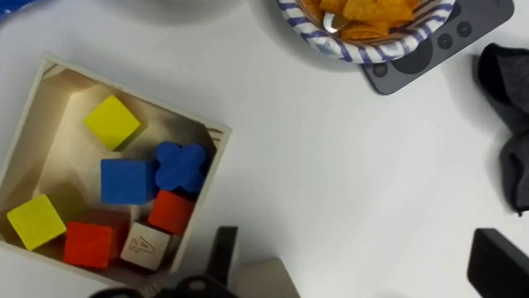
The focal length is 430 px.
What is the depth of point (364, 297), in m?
0.385
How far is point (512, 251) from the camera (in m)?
0.135
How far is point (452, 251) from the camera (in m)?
0.389
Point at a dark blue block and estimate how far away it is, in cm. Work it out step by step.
Location: (127, 176)
Endpoints: (129, 160), (129, 204)
Span in the image = 204 - 160 = 44 px
True span ≈ 3.0 cm
Distance = focal length × true span / span in the image = 430 × 3.0 / 44 = 29.3 cm
